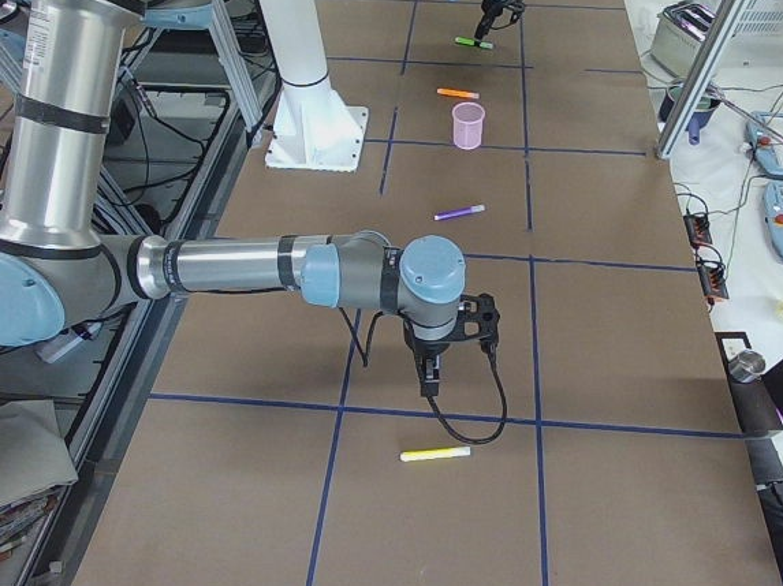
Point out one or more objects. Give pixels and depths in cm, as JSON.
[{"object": "silver toaster", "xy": [681, 28], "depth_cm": 177.0}, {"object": "small metal cup", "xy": [746, 366], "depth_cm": 108.8}, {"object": "blue saucepan with lid", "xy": [709, 99], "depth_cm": 162.5}, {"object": "aluminium frame post", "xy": [722, 38], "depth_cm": 112.9}]
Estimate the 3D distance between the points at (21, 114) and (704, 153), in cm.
168.8
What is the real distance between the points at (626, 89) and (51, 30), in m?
1.537
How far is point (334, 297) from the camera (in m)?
0.596
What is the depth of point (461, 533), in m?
0.895
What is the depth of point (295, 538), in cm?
89.3
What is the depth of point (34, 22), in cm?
53.0
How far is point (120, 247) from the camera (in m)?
0.709
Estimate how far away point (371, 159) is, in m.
1.444
